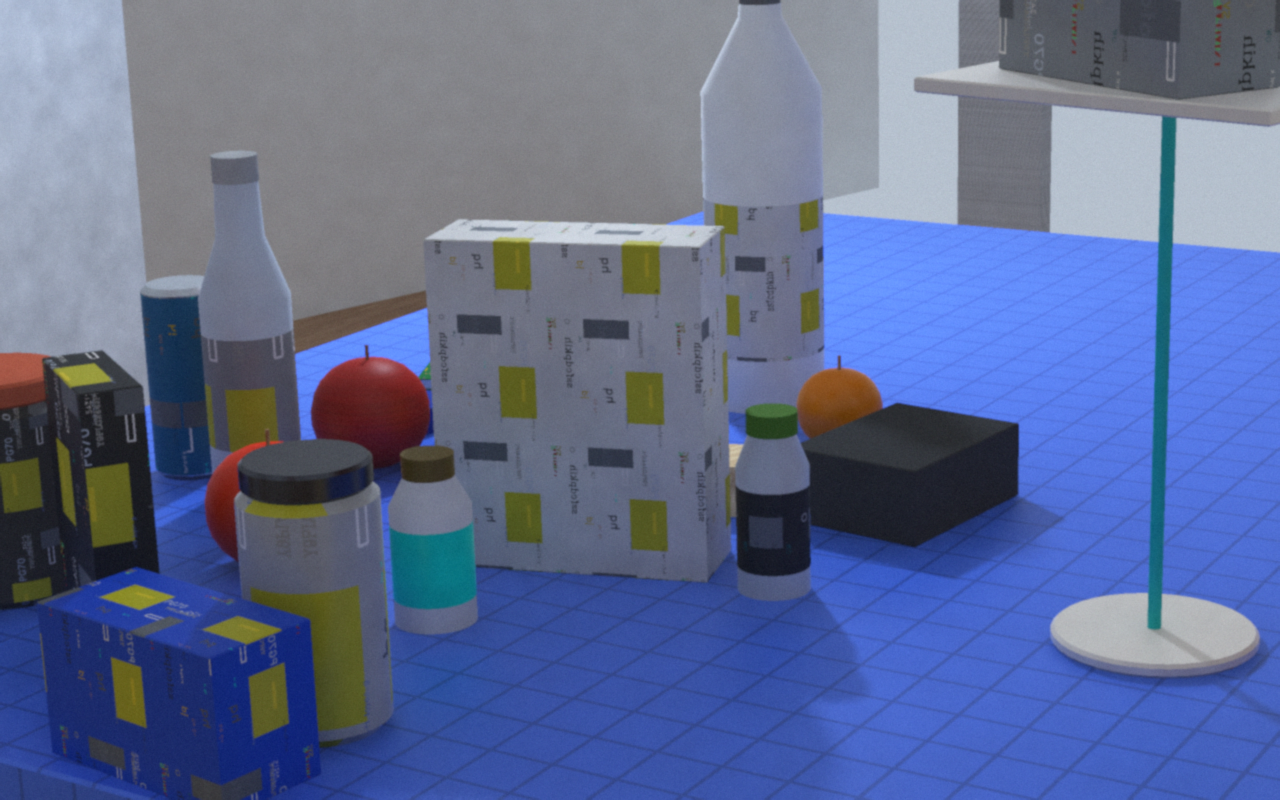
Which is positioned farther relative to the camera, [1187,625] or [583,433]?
[583,433]

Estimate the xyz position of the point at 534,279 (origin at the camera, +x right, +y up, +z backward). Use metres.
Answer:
(-0.061, 0.070, -1.379)

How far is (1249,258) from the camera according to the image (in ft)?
7.231

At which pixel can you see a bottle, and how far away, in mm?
[432,545], 1320 mm

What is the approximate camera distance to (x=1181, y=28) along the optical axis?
1.113 meters

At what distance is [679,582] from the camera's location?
1.404 metres

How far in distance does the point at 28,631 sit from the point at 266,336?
270 mm

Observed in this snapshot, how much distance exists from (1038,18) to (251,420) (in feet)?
1.978

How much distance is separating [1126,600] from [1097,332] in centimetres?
65.3

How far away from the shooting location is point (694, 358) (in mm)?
1365

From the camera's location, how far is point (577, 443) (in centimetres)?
139.9

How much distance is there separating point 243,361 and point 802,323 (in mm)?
427

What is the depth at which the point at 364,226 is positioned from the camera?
576.9cm

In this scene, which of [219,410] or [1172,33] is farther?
[219,410]

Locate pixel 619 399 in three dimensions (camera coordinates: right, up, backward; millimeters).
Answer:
(-12, 0, -1385)

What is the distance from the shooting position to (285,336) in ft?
5.074

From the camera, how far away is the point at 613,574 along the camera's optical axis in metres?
1.416

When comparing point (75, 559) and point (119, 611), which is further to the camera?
point (75, 559)
